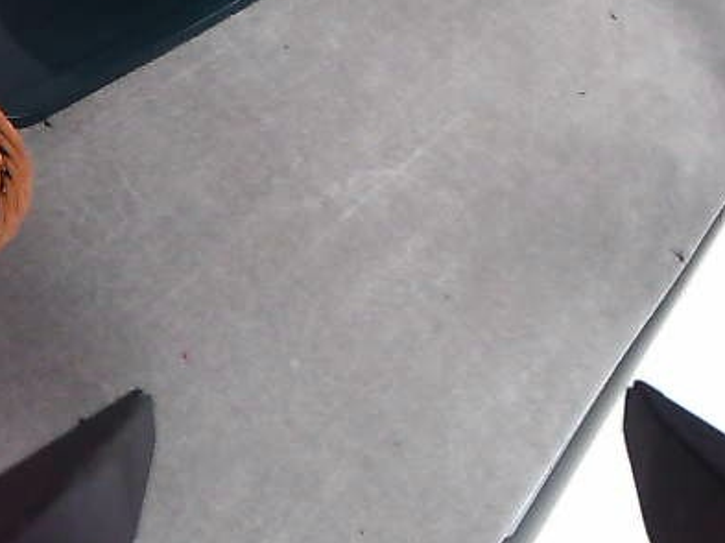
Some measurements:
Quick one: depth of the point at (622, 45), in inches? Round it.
The camera is 20 in from the point at (622, 45).
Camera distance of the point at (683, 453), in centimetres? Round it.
The camera is 10 cm from the point at (683, 453).
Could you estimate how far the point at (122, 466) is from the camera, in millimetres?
113 mm from the camera.
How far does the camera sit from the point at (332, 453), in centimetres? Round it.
About 35 cm from the camera.
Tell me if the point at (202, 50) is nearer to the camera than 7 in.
Nope.
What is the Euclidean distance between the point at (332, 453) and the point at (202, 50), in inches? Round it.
Just about 8 in.
